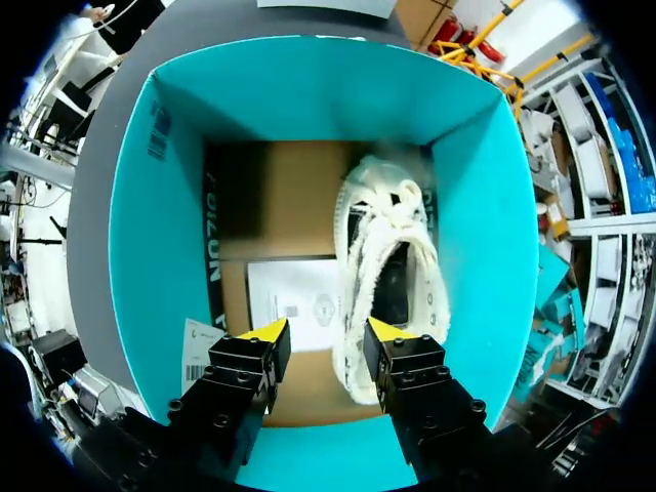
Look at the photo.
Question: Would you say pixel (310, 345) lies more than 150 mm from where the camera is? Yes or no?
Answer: yes

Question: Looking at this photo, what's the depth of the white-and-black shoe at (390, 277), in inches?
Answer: Looking through the camera, the white-and-black shoe at (390, 277) is about 9.1 in away.

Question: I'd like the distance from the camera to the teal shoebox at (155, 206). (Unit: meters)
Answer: Looking through the camera, the teal shoebox at (155, 206) is about 0.118 m away.

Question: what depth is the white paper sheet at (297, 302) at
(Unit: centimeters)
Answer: The white paper sheet at (297, 302) has a depth from the camera of 23.8 cm.

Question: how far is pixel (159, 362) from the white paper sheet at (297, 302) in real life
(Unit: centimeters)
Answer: Taking depth into account, the white paper sheet at (297, 302) and pixel (159, 362) are 16.3 cm apart.

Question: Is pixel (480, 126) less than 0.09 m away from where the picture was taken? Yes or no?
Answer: no

